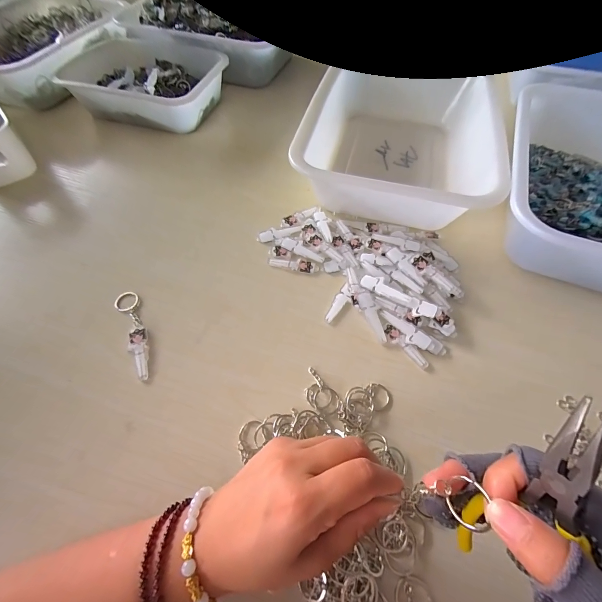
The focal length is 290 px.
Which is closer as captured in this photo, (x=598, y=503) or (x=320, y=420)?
(x=598, y=503)

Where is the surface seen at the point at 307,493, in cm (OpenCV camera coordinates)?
(0.4, 9.6, 14.7)

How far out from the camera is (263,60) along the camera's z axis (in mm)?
550

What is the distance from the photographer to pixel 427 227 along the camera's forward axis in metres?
0.379

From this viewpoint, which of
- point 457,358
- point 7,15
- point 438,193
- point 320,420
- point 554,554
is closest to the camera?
point 554,554

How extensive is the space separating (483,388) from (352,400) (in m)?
0.129

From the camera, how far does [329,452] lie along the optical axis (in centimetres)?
17.0

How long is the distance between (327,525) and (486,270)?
32.7 centimetres

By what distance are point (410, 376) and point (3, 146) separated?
0.608 metres

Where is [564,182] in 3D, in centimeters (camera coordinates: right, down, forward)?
(35.2, -15.8, 39.2)

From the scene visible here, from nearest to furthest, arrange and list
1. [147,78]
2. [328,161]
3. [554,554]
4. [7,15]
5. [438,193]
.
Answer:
[554,554]
[438,193]
[328,161]
[147,78]
[7,15]

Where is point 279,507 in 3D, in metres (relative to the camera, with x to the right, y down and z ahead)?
(-0.011, 0.105, 0.149)

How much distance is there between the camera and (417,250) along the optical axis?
353mm

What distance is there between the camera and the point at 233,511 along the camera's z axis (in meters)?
0.169

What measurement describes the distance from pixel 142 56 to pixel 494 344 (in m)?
0.768

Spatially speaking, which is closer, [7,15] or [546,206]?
[546,206]

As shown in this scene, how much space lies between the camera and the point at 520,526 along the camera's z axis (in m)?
0.129

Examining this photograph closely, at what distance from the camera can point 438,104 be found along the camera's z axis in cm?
53.0

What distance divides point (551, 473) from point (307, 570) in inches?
5.09

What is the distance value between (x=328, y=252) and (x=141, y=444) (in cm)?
27.4

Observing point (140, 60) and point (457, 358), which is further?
point (140, 60)

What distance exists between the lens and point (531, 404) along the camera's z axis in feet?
0.896

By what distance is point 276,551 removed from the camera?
0.144m
